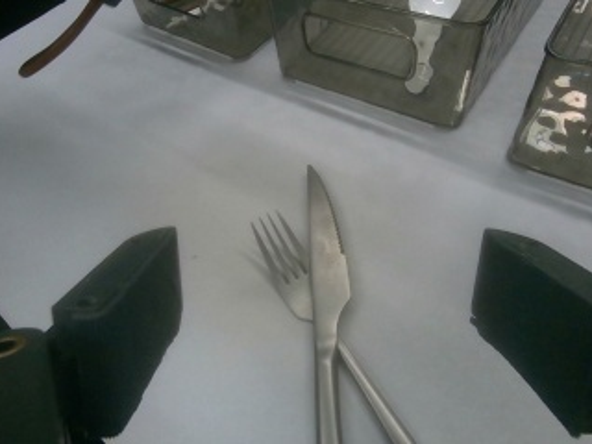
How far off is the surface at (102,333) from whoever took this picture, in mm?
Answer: Estimated at 62 millimetres.
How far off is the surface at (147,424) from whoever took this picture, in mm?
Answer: Estimated at 194 millimetres.
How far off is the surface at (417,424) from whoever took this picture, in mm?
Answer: Estimated at 180 millimetres.
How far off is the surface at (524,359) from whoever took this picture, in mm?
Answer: Estimated at 82 millimetres.
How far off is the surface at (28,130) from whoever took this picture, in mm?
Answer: Estimated at 341 millimetres.
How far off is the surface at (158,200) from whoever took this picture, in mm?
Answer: Estimated at 275 millimetres.
